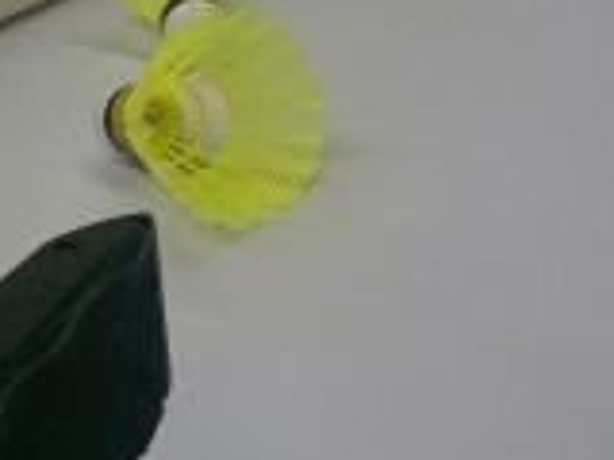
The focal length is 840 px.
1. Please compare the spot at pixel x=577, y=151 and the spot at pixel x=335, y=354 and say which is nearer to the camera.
spot at pixel x=335, y=354
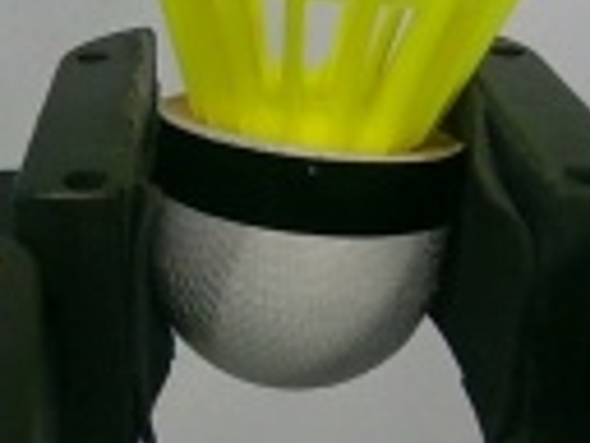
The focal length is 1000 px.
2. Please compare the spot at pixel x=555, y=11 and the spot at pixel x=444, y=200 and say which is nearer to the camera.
spot at pixel x=444, y=200
